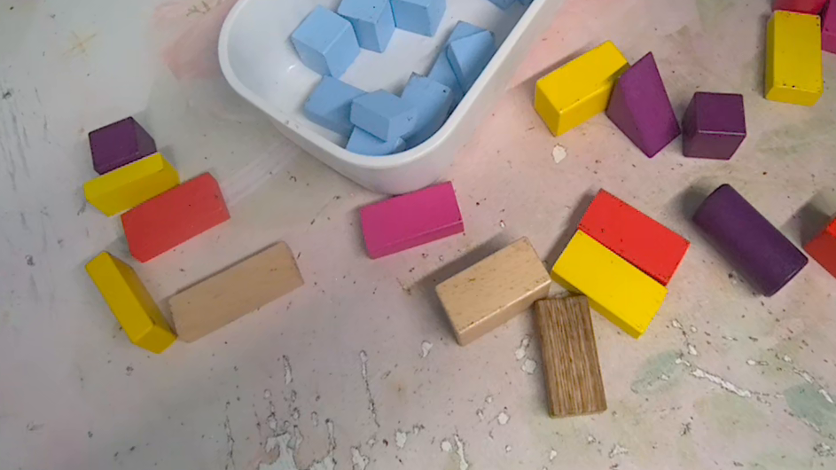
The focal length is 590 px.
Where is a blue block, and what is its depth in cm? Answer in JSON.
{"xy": [326, 43], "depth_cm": 39.5}
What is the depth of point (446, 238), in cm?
37.0
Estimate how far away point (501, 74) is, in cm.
36.0
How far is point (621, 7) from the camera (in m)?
0.432
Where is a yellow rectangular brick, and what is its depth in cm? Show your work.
Pixel: (574, 92)
Edge pixels: (538, 112), (628, 63)
Apparent size = sqrt((628 - 538)**2 + (112 - 63)**2) = 102 px
Actual size ~ 6.4 cm
Depth = focal length * actual size / apparent size = 590 * 6.4 / 102 = 37.0 cm
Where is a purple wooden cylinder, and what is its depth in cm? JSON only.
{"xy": [740, 232], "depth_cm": 33.2}
